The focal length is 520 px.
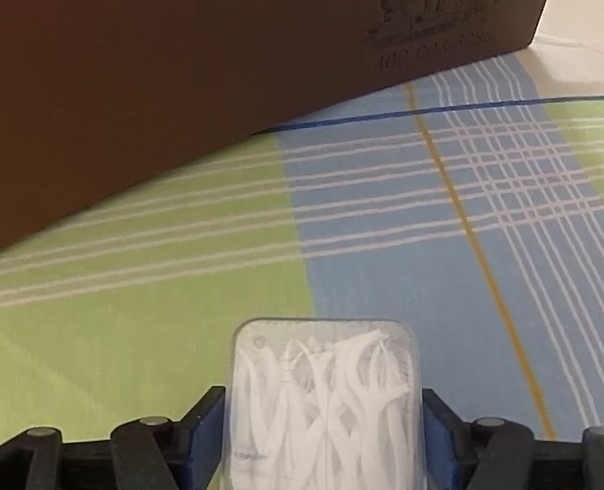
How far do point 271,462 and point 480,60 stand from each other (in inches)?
9.68

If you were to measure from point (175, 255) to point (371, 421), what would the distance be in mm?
115

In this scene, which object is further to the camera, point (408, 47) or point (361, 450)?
point (408, 47)

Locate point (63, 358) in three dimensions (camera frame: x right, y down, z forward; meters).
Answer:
(-0.093, 0.043, 0.182)

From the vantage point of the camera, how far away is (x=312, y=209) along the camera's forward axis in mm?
219

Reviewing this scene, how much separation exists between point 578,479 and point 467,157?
0.583 feet

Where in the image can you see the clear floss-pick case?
(325,429)

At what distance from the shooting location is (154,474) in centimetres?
7.9

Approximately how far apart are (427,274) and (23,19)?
17.5 centimetres

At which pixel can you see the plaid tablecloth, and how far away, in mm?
(403, 222), 214 mm

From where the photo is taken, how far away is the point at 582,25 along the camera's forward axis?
302 mm

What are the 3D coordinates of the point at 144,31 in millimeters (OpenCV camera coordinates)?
(-56, -76, 166)

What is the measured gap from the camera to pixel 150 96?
191mm

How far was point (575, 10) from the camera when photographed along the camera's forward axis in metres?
0.313

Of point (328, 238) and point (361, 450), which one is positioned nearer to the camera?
point (361, 450)

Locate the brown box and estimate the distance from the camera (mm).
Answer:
(168, 63), 183 mm

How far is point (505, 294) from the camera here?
0.193 m

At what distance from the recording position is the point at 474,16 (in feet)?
0.780

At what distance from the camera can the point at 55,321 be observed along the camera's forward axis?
19.1 centimetres

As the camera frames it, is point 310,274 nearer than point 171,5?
No
